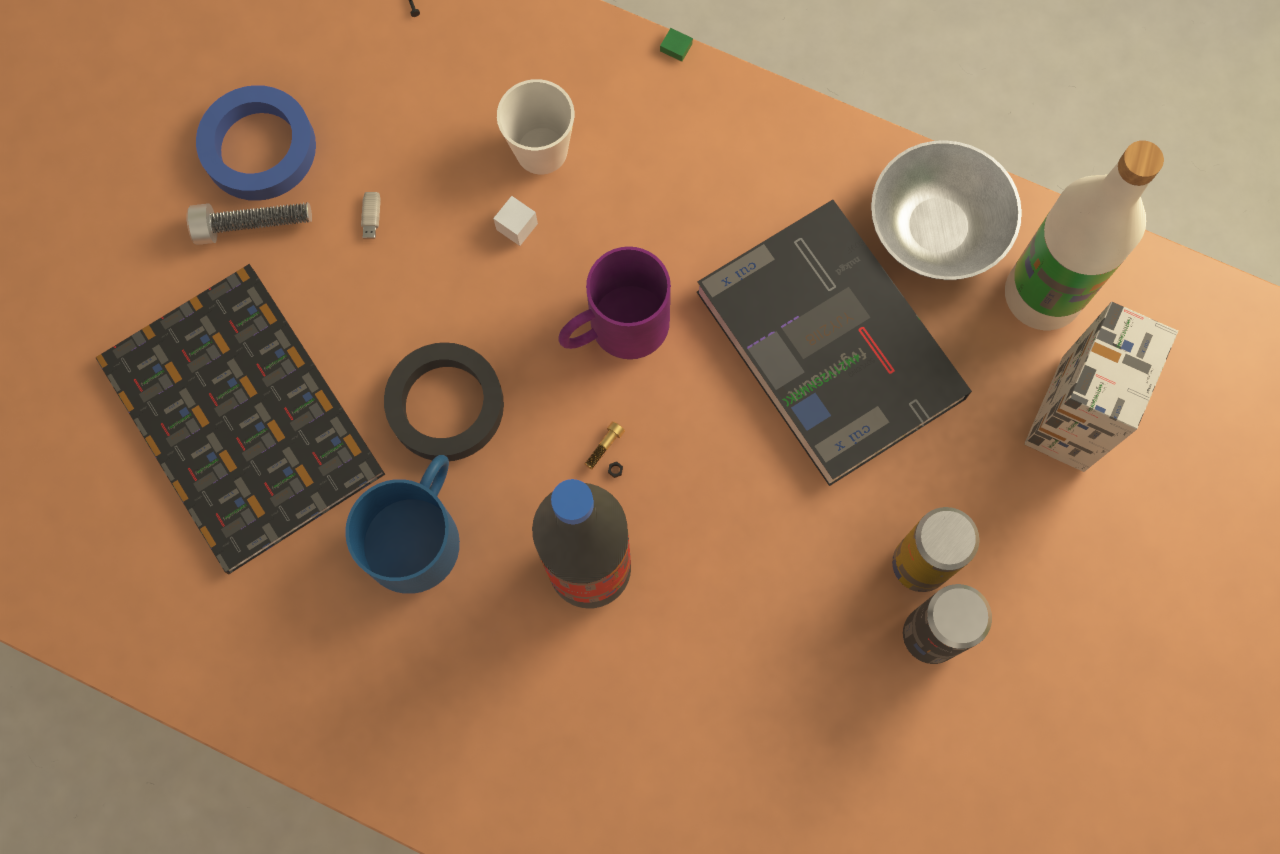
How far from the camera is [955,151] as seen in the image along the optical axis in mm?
1429

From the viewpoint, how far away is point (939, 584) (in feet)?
4.315

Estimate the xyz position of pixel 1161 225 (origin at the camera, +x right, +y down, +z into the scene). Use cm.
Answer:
(80.6, -31.2, 230.5)

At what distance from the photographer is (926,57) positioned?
2382 mm

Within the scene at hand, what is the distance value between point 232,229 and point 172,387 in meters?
0.164

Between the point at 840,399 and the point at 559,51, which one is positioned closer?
the point at 840,399

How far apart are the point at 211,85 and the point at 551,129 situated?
34.6 cm

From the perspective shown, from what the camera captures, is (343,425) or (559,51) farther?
(559,51)

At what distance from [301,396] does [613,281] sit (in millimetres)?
312

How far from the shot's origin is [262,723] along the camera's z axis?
1.333 metres

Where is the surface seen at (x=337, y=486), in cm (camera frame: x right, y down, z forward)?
(-27.9, 5.5, 137.3)

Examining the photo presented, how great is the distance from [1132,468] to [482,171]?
682 mm

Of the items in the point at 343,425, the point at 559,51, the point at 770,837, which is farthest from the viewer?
the point at 559,51

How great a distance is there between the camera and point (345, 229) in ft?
4.764

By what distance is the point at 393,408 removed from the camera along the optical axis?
1.381 meters

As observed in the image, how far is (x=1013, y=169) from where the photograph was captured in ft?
7.649

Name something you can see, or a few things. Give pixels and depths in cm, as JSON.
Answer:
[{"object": "bottle", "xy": [583, 543], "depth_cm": 114.0}, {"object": "bolt", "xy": [605, 444], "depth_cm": 138.2}]

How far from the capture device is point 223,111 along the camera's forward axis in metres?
1.459
